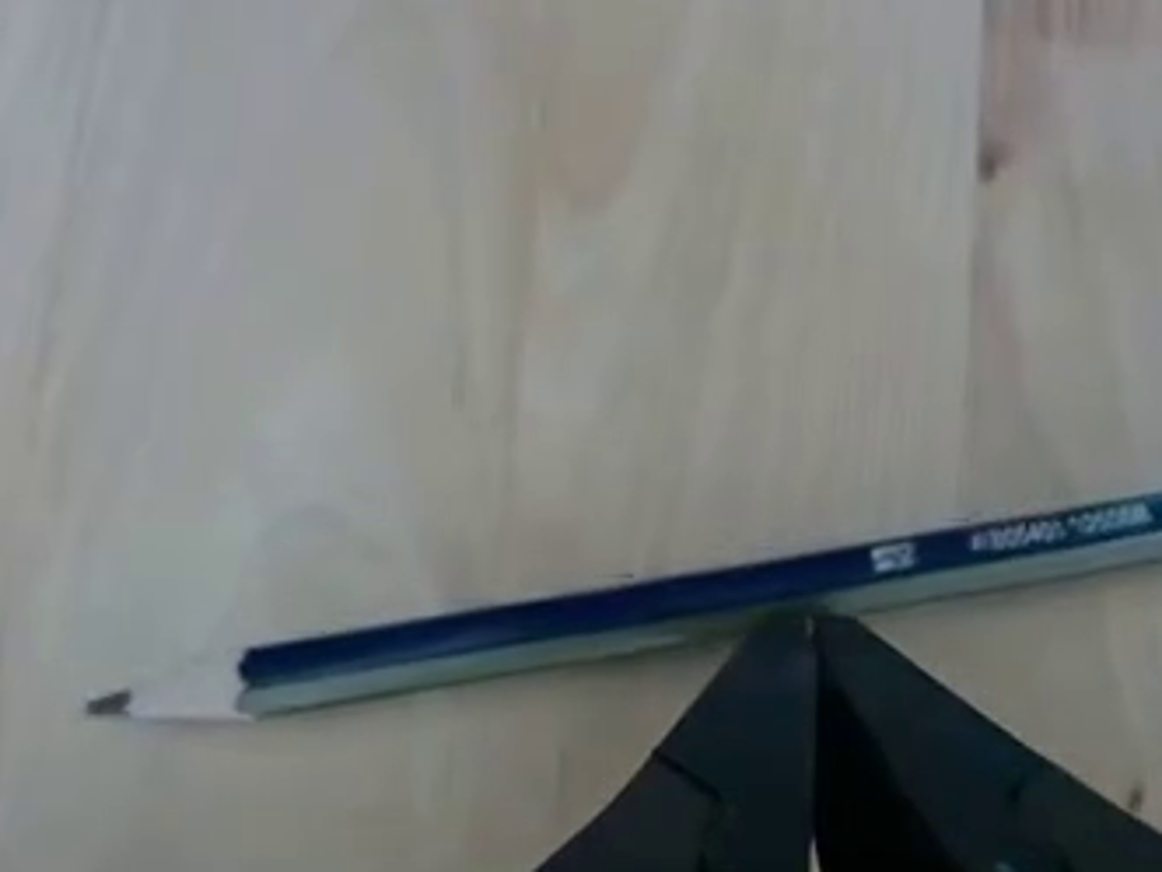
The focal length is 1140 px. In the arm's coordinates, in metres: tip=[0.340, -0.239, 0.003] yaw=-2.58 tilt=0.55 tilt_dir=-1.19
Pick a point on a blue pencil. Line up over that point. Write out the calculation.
Blue pencil: pixel (918, 579)
Where the gripper would land: (793, 690)
Error right in the image ~ 0.011 m
Error up in the image ~ 0.011 m
Image right, in the arm's axes = (cos(yaw), sin(yaw)) = (cos(-2.58), sin(-2.58)) = (-0.846, -0.533)
Image up, in the arm's axes = (-sin(yaw), cos(yaw)) = (0.533, -0.846)
Move = error right * image right + error up * image up = 0.011 * (-0.846, -0.533) + 0.011 * (0.533, -0.846) = (-0.003, -0.015) m
Goal = tip + move = (0.340, -0.239) + (-0.003, -0.015) = (0.337, -0.254) m
Length of the move = sqrt((-0.003)**2 + (-0.015)**2) = 0.015 m
Lined up before the move (within 0.02 m)? 0.015 < 0.02, so yes
